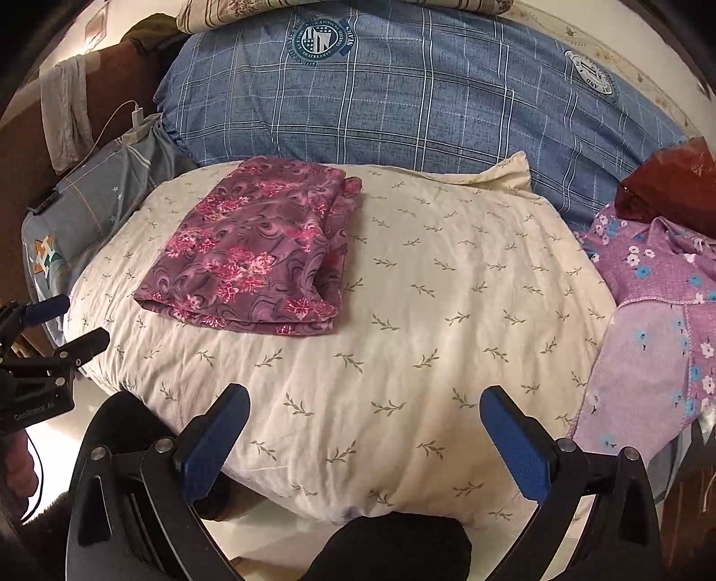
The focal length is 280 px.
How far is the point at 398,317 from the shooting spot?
0.862 ft

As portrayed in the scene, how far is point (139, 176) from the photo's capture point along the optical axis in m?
0.43

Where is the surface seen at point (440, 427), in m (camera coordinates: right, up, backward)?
(0.065, -0.100, -0.204)

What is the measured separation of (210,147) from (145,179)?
0.587ft

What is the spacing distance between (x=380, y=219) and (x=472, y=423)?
270mm

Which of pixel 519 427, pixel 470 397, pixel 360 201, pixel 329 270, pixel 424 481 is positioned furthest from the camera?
pixel 360 201

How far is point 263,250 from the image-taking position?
283 mm

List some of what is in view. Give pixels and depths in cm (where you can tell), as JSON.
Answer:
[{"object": "dark red bag", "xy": [671, 183]}, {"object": "lilac flowered garment", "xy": [654, 322]}, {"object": "big blue checked pillow", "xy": [403, 98], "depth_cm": 41.3}]

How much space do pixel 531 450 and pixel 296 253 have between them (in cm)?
26.6

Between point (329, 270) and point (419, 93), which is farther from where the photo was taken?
point (419, 93)

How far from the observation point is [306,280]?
0.26 meters

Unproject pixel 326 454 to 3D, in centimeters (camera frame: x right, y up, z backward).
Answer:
(-2.7, -11.7, -19.3)

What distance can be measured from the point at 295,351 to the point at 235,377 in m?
0.06

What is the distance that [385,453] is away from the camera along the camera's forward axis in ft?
0.63

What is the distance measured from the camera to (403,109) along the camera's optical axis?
0.42m

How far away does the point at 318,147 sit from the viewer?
0.49m

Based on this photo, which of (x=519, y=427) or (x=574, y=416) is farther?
(x=574, y=416)

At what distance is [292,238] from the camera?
293 millimetres
